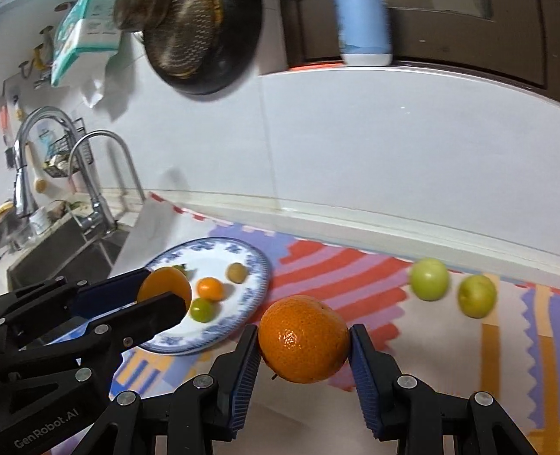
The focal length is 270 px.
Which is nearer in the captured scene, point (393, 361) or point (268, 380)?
point (393, 361)

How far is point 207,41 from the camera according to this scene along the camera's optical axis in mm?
268

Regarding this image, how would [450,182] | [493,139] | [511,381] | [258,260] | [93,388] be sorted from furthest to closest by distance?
[258,260] → [450,182] → [493,139] → [511,381] → [93,388]

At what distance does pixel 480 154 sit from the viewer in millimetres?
223

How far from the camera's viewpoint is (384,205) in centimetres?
32.3

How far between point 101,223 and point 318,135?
58.9 centimetres

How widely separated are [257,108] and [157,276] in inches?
10.91

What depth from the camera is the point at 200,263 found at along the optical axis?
0.393 m

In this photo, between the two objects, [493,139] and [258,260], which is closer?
[493,139]

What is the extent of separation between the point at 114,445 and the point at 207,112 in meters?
0.419

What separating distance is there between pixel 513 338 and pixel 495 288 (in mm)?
65

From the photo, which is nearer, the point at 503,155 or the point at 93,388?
the point at 93,388

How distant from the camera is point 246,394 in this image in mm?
80

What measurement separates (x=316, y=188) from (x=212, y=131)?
190mm

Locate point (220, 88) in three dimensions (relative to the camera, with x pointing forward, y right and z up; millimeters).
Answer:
(343, -88, 201)

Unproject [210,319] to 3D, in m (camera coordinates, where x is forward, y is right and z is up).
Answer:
(0.295, -0.084, -0.106)

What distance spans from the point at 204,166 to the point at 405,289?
1.222 ft

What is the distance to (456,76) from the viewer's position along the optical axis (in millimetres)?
197

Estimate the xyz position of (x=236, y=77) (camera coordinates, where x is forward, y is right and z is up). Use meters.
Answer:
(0.322, -0.062, 0.205)

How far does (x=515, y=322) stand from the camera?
209 millimetres

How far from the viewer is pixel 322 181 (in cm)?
35.2

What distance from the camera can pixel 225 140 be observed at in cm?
39.7

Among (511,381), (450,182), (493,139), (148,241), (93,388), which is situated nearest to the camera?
(93,388)
